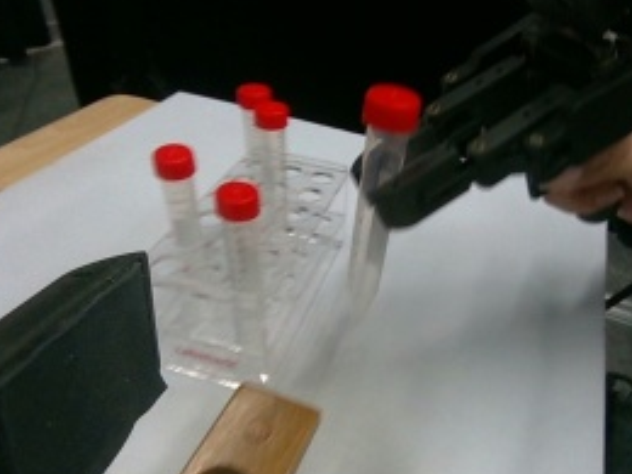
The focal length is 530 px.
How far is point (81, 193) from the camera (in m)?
0.458
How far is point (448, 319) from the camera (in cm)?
37.3
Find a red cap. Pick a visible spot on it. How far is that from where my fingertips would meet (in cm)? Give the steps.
Where the fingertips would meet: at (409, 288), depth ≈ 11.4 cm
Red cap: at (392, 113), depth ≈ 19.6 cm
Forward = object depth - fingertip depth = 19.6 - 11.4 = 8.2 cm
Right of the fingertips ≈ 0.1 cm
Down from the fingertips ≈ -6.0 cm
Distance = √(forward² + right² + down²) = √(8.2² + 0.1² + (-6.0)²) = 10.2 cm
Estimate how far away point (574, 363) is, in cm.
35.0
